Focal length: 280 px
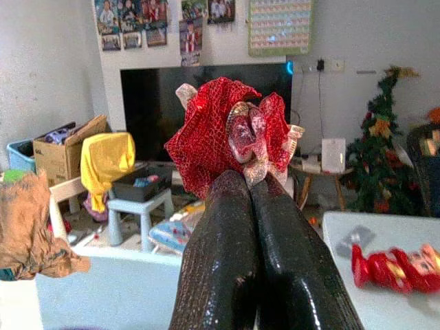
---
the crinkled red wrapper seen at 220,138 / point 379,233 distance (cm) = 88.4
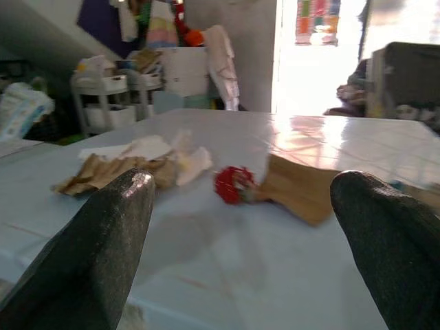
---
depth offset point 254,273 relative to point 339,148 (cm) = -33.0
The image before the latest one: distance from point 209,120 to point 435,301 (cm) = 70.2
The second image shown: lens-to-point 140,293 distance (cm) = 22.0
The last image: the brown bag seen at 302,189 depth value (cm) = 35.1
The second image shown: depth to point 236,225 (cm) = 30.4
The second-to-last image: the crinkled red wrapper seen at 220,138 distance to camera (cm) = 9.8
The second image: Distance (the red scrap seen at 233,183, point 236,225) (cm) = 4.9
